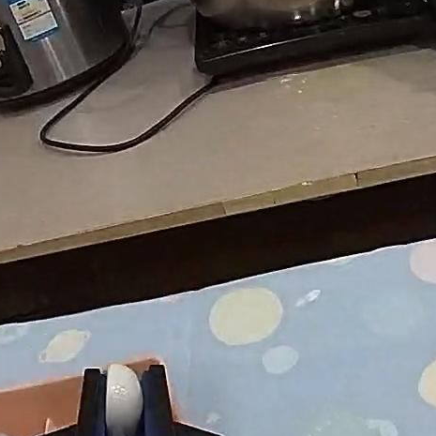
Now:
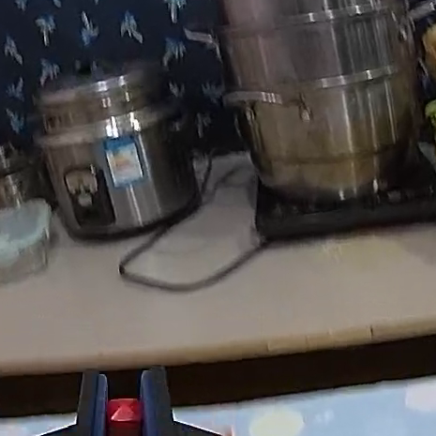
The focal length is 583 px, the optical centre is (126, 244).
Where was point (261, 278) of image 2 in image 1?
[210, 125]
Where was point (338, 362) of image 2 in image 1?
[317, 220]
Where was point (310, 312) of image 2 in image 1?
[275, 160]
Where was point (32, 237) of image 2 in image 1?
out of view
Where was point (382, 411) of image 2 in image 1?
[383, 283]
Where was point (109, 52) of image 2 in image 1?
out of view
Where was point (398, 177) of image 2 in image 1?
out of view
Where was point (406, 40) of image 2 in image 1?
out of view
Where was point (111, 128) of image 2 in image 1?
out of view
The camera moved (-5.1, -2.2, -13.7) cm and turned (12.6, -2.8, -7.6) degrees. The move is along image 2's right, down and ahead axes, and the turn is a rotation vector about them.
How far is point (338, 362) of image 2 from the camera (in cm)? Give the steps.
In image 1: (317, 220)
Lens distortion: too large to triangulate
Depth ≈ 67.1 cm
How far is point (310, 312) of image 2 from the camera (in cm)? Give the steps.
In image 1: (275, 160)
Lens distortion: too large to triangulate
Depth ≈ 63.0 cm
